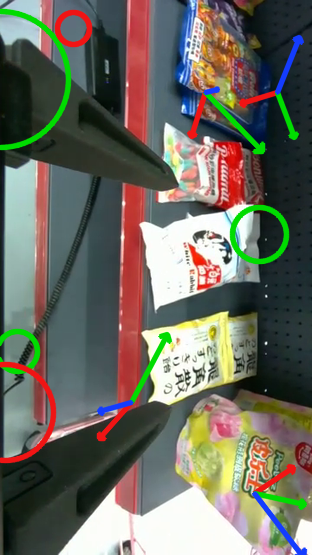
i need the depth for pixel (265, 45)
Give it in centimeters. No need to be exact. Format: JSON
{"estimate_cm": 54}

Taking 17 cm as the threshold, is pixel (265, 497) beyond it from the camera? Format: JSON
{"estimate": true}

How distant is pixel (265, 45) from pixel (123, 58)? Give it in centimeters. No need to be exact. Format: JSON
{"estimate_cm": 39}

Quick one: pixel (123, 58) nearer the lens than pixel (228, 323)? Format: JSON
{"estimate": false}

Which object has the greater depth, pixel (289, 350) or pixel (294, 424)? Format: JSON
{"estimate": "pixel (289, 350)"}

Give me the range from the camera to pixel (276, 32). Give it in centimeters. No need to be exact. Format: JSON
{"estimate_cm": 52}

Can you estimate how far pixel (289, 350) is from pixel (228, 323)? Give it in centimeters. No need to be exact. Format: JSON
{"estimate_cm": 12}

